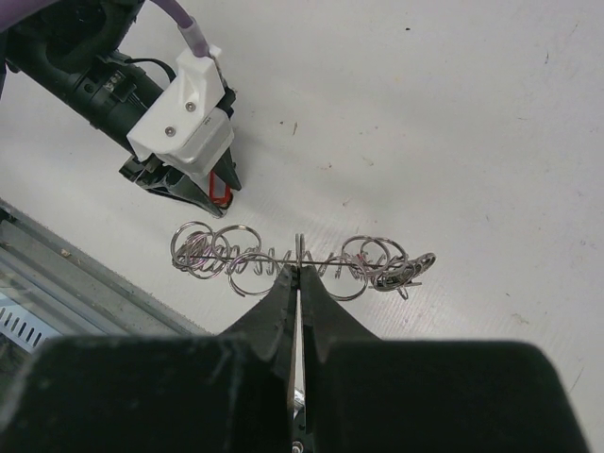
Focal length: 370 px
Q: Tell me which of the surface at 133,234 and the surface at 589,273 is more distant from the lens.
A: The surface at 133,234.
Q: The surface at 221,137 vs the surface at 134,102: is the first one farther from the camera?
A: No.
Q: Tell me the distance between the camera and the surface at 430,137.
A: 37 centimeters.
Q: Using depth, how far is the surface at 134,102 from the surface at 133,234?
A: 18 centimeters.
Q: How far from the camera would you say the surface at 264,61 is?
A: 41 centimeters.
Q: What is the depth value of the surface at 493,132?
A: 37 centimeters.
